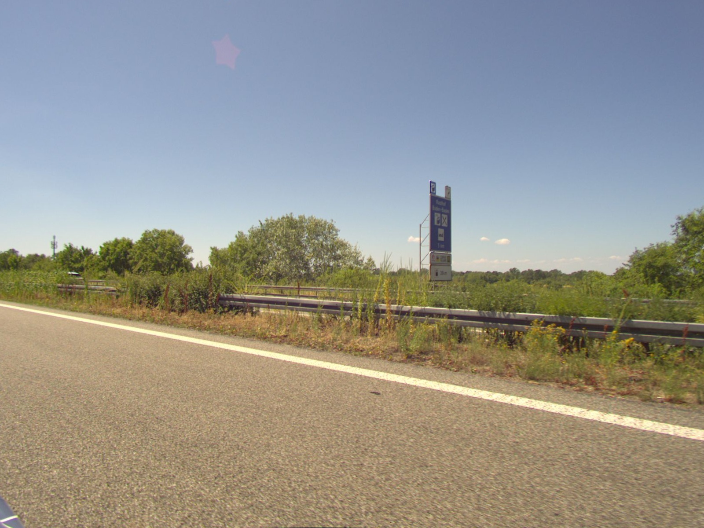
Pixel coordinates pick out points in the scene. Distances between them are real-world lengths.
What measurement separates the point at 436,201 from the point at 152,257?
45.8 m

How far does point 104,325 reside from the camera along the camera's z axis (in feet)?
36.9

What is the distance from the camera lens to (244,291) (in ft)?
40.9

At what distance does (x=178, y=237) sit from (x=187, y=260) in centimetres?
432

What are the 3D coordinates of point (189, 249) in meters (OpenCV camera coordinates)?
(-28.48, -2.54, 75.26)

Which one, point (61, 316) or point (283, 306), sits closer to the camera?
point (283, 306)

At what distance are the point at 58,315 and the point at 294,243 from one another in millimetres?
37213

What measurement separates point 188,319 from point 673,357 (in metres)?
10.6

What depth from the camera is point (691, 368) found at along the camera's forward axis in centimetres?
554

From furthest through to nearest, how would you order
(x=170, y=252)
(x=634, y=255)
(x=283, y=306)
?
1. (x=170, y=252)
2. (x=634, y=255)
3. (x=283, y=306)

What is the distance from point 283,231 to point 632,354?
4358cm

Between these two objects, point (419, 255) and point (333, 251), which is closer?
point (419, 255)

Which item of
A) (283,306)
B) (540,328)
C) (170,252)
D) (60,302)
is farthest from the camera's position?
(170,252)

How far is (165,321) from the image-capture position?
11.9 metres

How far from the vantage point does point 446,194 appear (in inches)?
1239

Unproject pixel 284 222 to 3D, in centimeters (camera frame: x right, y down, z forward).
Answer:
(-805, -481, 5185)

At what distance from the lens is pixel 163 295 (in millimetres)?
13945

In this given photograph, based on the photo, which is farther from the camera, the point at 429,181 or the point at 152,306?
the point at 429,181

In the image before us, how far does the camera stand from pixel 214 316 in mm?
10537

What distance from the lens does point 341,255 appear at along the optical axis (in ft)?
182

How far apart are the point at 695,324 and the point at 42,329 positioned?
1307 centimetres

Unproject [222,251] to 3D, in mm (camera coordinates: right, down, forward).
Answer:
(-16030, -1491, 53135)

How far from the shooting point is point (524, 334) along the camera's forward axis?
7.80m
